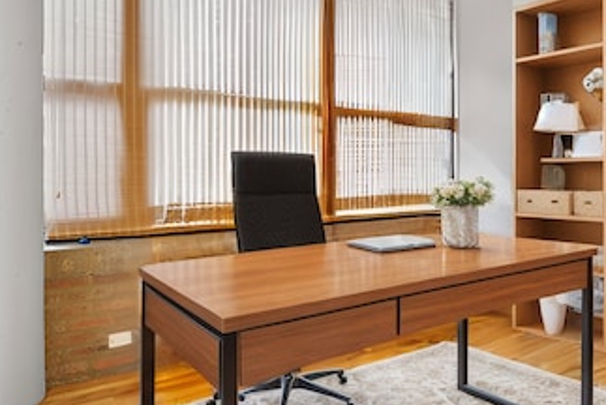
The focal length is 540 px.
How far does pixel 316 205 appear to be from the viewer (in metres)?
2.88

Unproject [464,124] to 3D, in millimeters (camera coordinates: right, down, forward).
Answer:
(1488, -717, 4813)

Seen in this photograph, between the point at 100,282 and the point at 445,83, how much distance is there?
335cm

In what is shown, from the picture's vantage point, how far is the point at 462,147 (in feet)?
15.9

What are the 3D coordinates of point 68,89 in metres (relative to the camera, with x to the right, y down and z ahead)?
(-1.33, -0.65, 3.16)

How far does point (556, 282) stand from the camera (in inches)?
83.3

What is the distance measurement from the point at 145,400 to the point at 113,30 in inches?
88.2

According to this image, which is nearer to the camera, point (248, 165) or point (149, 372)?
point (149, 372)

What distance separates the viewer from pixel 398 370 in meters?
3.07

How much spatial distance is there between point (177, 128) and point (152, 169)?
309 mm

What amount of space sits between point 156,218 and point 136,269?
36cm

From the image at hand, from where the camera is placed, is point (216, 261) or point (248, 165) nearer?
point (216, 261)

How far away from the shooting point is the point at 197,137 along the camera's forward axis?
358 centimetres

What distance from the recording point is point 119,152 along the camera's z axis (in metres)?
3.32

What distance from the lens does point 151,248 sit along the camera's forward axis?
3.31m

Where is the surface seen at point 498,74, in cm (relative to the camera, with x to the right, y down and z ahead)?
(168, -110, 446)

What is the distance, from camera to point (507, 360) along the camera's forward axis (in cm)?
315

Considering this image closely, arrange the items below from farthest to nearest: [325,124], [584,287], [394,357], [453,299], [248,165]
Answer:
[325,124] → [394,357] → [248,165] → [584,287] → [453,299]

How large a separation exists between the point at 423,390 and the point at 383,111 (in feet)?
7.97

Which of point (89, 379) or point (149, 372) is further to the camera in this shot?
point (89, 379)

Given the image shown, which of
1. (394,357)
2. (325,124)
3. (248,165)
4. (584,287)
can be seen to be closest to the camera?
(584,287)

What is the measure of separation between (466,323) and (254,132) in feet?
6.38

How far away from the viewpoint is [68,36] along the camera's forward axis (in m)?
3.14
